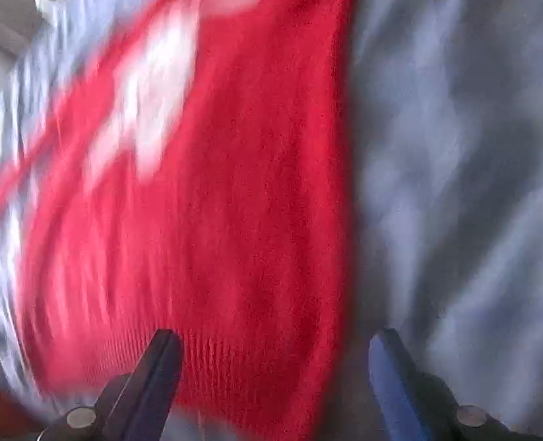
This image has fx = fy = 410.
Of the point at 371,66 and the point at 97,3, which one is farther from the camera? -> The point at 97,3.
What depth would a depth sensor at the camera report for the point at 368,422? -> Around 0.137 meters.
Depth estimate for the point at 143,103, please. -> Around 0.288 meters.
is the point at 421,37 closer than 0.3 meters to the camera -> Yes.
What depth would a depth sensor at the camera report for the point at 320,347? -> Around 0.149 meters.
